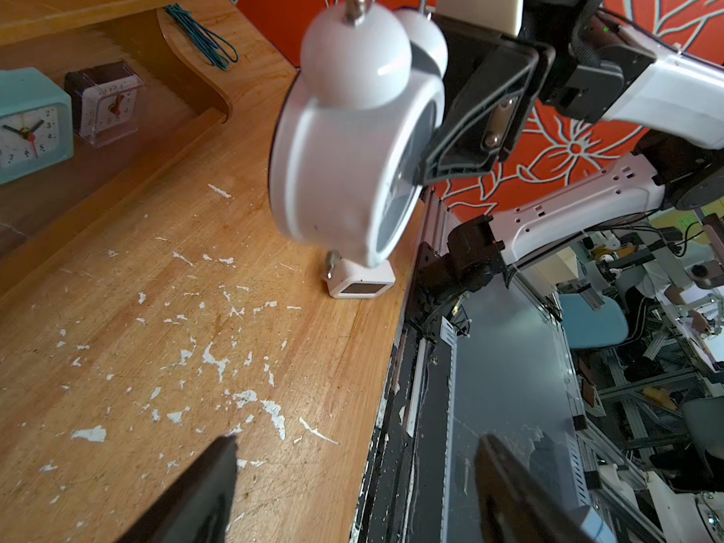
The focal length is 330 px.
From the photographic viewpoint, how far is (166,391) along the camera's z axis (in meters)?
0.263

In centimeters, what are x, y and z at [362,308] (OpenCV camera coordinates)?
(0.0, 4.7, 45.8)

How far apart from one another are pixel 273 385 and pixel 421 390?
226 mm

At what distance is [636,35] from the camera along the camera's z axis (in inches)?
10.02

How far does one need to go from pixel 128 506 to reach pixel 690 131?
55.3 cm

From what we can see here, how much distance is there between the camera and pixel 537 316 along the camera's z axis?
879mm

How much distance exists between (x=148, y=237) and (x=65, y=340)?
10.8 cm

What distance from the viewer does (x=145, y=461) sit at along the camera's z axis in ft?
0.771

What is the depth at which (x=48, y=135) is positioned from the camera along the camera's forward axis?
24.0 centimetres

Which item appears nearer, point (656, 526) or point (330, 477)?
point (330, 477)

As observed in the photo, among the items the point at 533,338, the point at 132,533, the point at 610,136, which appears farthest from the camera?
the point at 533,338

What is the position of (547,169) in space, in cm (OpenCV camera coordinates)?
(40.7, -21.1, 73.4)

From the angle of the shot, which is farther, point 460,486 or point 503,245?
point 503,245

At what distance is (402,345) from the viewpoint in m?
0.480

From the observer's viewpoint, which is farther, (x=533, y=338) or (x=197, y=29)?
(x=533, y=338)

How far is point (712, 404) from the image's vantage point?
2.106 metres

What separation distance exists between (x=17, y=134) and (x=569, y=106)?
41.0 centimetres

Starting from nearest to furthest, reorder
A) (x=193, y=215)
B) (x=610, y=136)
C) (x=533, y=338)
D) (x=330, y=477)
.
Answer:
(x=330, y=477), (x=193, y=215), (x=610, y=136), (x=533, y=338)

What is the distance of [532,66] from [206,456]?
22.5 cm

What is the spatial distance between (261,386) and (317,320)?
0.104 m

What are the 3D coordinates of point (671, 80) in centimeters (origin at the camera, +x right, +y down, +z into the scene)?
(25.7, -14.9, 27.8)

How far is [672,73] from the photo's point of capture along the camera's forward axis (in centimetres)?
27.4

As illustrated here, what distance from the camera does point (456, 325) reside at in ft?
1.962
